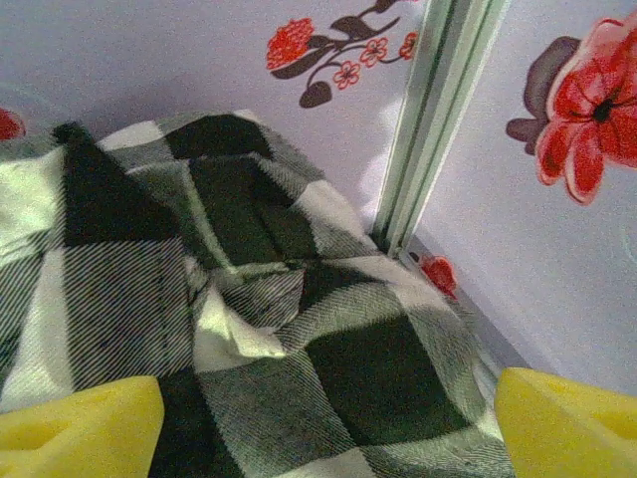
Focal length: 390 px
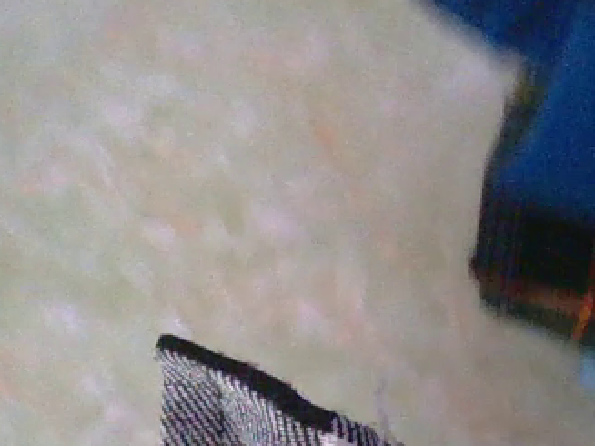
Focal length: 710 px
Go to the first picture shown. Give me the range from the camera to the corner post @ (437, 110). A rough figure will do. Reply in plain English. I'd say 0.29 m.
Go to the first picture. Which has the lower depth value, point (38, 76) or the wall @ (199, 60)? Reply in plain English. The closer one is point (38, 76).
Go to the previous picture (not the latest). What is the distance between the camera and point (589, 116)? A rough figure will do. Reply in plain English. 0.21 m.
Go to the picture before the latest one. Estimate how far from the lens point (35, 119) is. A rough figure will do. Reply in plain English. The depth is 0.17 m.
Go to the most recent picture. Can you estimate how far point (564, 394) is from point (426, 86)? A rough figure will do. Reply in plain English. Straight line: 0.11 m.
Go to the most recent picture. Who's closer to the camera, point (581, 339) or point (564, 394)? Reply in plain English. Point (581, 339) is in front.
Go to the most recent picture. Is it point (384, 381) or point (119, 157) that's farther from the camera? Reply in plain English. It would be point (119, 157).
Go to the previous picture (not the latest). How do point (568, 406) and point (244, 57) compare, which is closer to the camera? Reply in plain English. I'd say point (568, 406).
